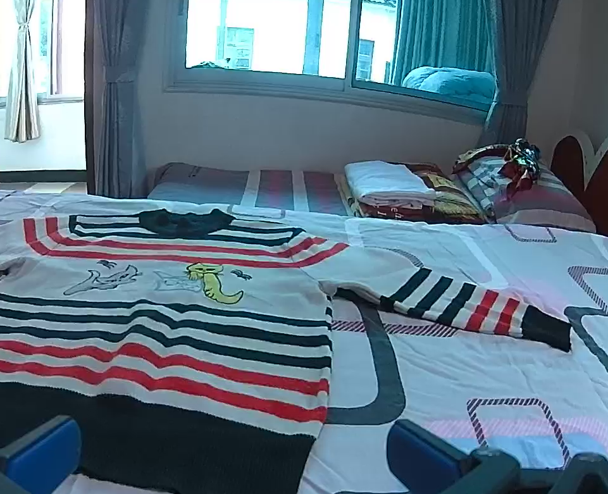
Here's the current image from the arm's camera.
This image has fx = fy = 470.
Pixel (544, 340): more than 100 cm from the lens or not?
nope

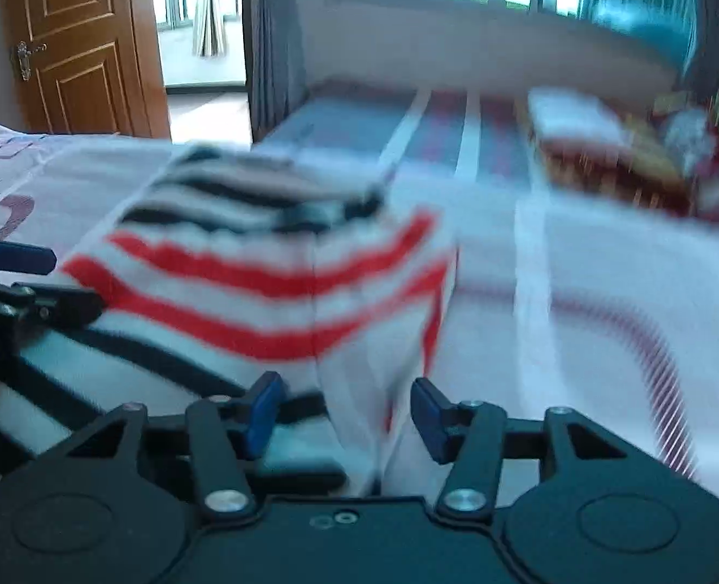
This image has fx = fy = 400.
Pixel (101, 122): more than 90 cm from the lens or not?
yep

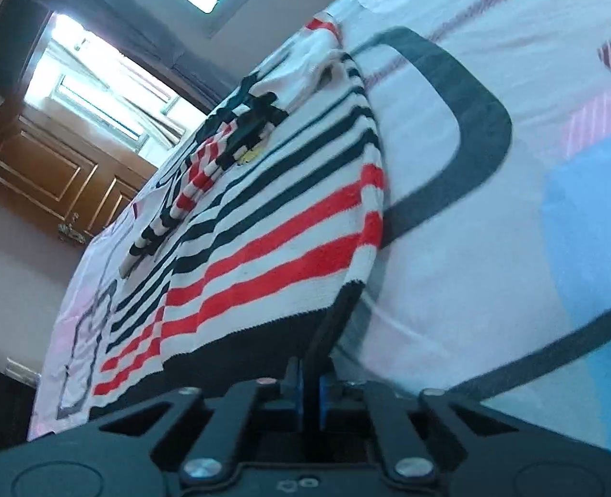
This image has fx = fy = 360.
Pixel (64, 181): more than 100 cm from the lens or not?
yep

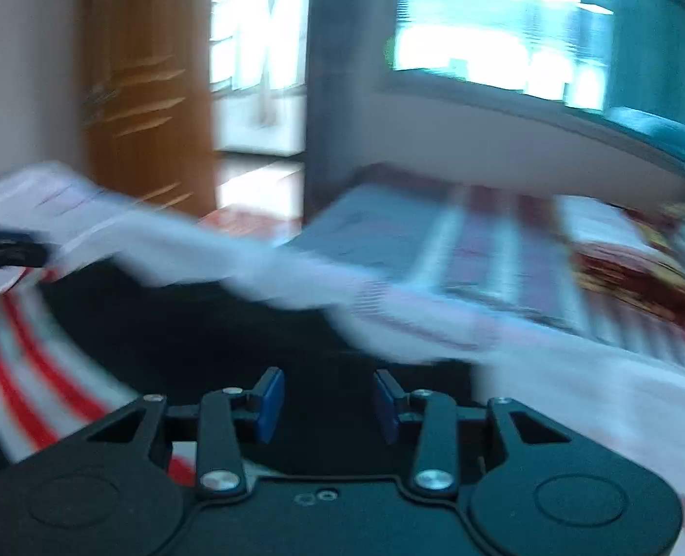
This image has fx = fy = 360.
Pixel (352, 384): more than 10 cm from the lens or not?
yep

